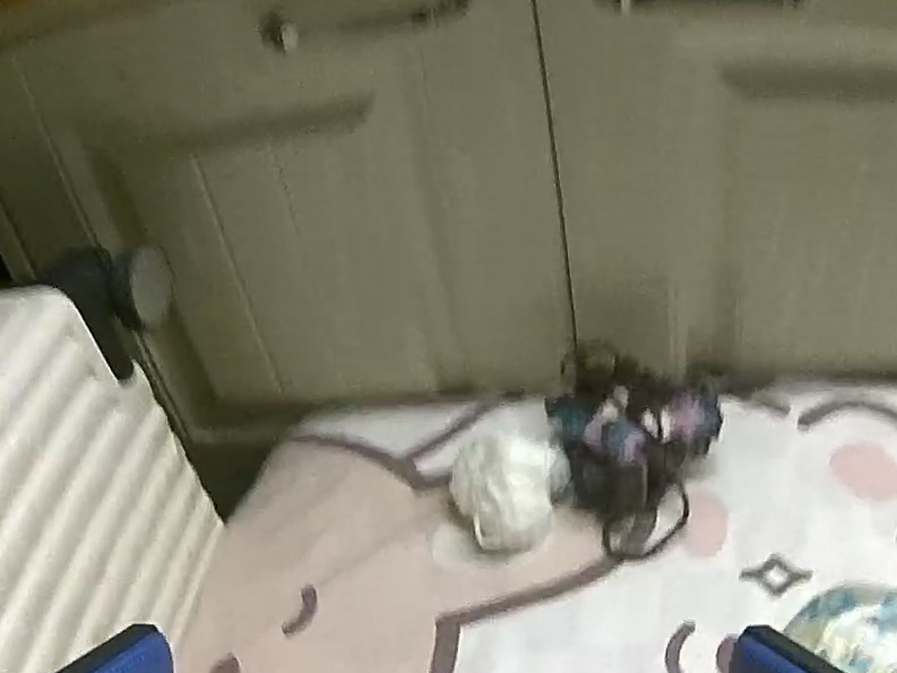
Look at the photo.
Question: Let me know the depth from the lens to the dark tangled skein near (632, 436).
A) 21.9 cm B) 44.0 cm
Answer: B) 44.0 cm

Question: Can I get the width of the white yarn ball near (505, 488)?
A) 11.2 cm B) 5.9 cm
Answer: B) 5.9 cm

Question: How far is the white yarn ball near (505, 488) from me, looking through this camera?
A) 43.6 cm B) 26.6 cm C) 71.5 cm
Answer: A) 43.6 cm

